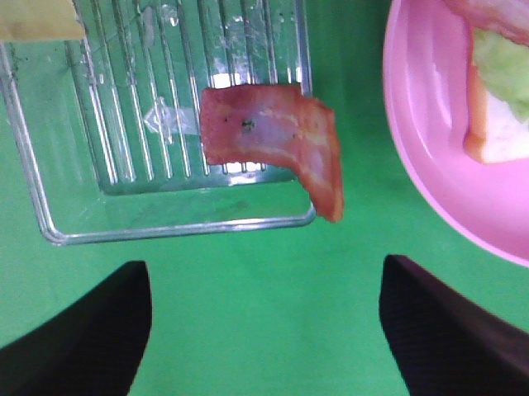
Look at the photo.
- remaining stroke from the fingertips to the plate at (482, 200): 9.7 centimeters
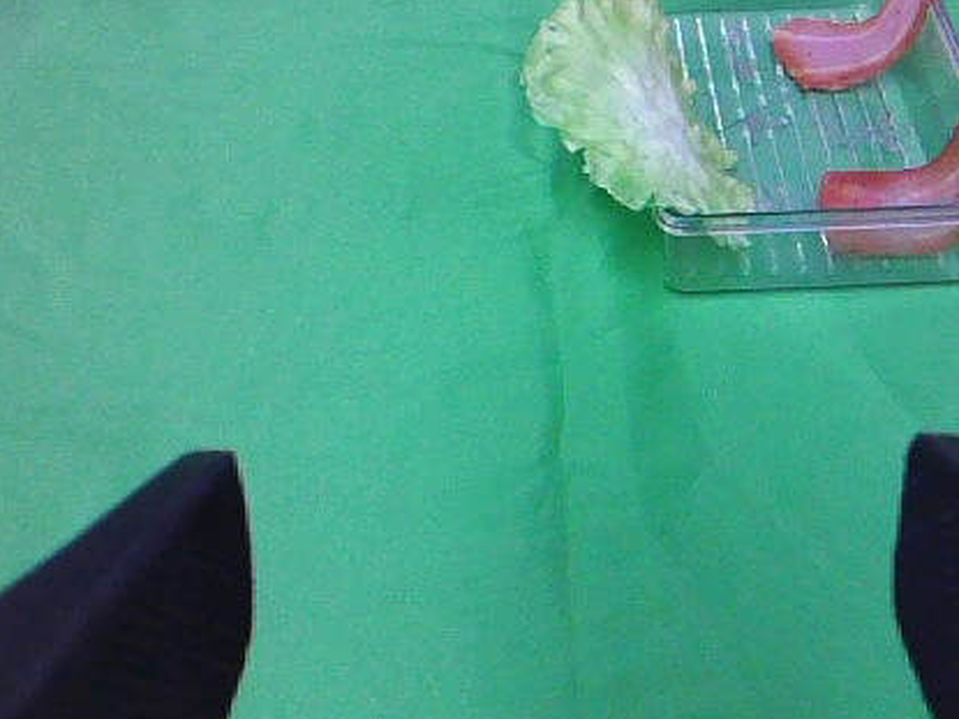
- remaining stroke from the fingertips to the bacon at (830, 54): 42.0 centimeters
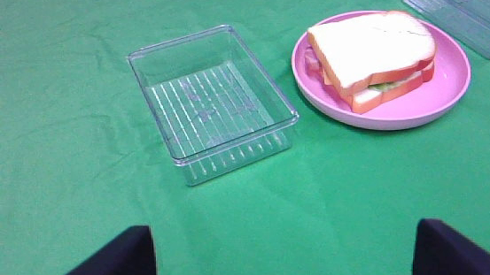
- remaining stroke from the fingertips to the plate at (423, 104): 38.9 centimeters
